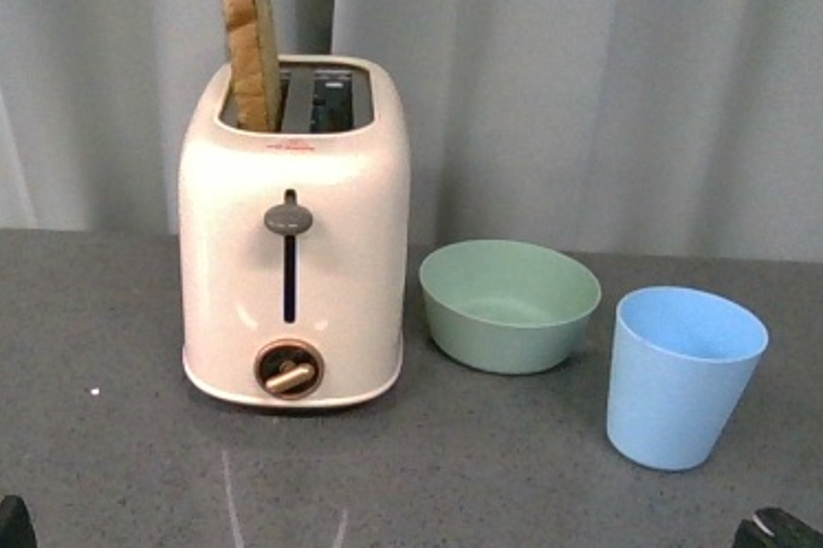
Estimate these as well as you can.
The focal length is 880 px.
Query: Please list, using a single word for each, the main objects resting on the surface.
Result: Toaster, bowl, cup
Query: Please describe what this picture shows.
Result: A cream-coloured toaster with bread protruding from one slot stands on a grey speckled surface beside a green bowl and a blue cup, in front of a pale grey curtain.
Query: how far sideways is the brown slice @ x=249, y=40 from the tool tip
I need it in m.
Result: Left 0.035 metres.
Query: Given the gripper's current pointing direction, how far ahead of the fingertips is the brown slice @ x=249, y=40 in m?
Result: 0.433 metres.
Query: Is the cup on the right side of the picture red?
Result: No, the cup on the right is light blue.
